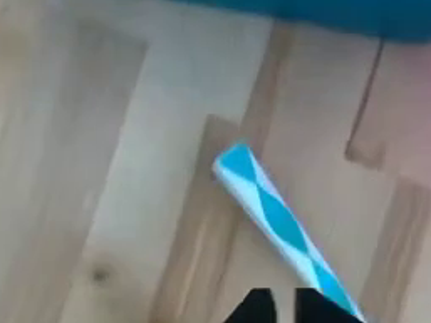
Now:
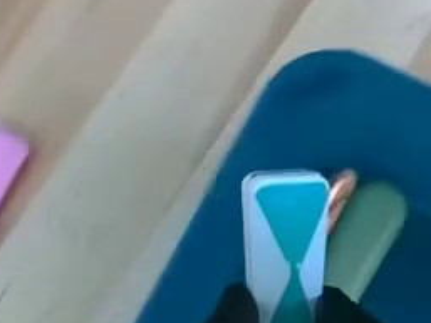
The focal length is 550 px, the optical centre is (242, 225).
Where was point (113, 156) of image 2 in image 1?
out of view
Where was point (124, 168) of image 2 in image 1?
out of view
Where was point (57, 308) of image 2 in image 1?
out of view
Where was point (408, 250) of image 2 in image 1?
out of view
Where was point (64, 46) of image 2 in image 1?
out of view
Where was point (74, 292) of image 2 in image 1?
out of view
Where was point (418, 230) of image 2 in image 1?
out of view
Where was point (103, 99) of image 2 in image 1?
out of view
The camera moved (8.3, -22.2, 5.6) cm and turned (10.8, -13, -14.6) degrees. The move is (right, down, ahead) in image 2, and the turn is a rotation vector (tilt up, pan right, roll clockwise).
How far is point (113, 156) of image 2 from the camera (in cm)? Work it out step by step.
Match in image 1: out of view, so can't triangulate
Depth by eye ≈ 20.2 cm
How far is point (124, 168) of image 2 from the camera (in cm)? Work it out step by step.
Match in image 1: out of view, so can't triangulate
Depth by eye ≈ 20.1 cm
